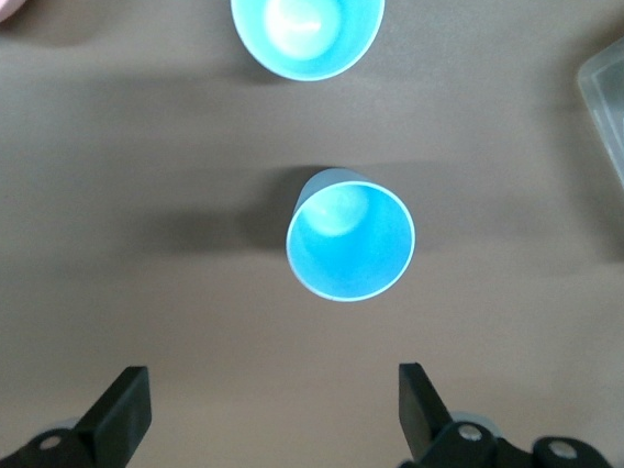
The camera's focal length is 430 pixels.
from the fingertips, is the dull blue cup at (307,7) under 300 millimetres away
(A) No
(B) Yes
=> (B) Yes
